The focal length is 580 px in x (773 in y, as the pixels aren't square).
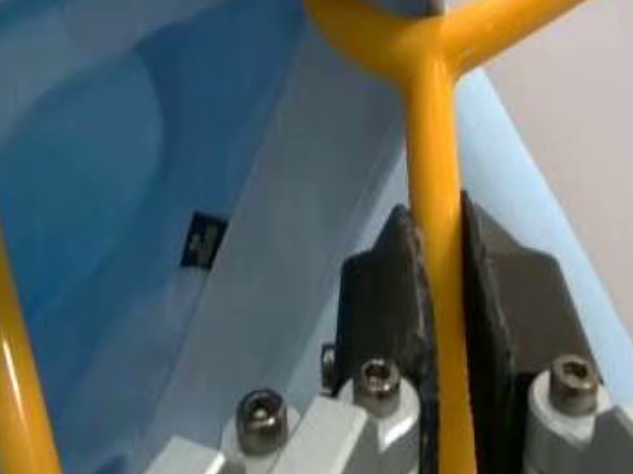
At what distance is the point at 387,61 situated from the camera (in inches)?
5.63

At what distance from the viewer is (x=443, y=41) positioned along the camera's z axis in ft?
0.458

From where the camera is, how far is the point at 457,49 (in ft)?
0.460

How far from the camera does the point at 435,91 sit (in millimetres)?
139

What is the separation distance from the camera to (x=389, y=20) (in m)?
0.144

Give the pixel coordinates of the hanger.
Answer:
[432, 141]

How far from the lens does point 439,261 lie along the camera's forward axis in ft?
0.427
